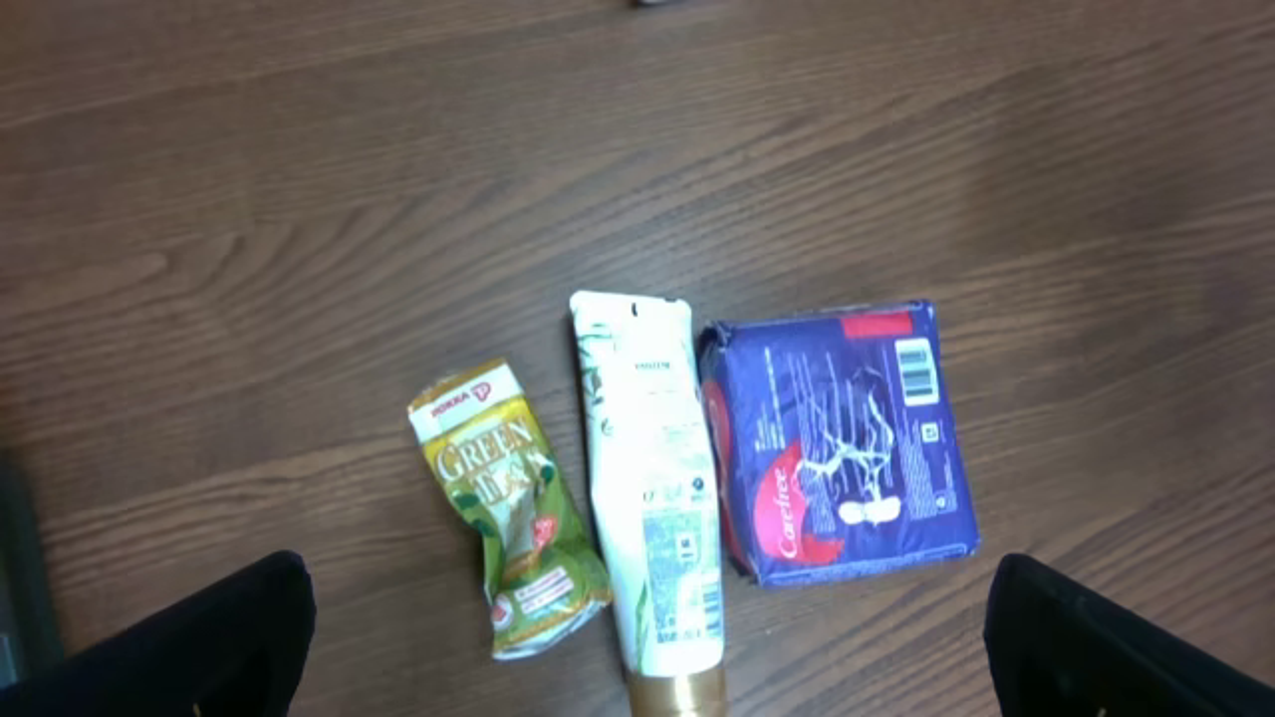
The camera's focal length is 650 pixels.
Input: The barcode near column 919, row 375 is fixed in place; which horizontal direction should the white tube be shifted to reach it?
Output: Right.
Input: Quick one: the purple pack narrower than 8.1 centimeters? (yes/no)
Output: No.
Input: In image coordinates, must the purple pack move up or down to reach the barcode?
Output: Up.
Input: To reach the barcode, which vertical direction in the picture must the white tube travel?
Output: Up.
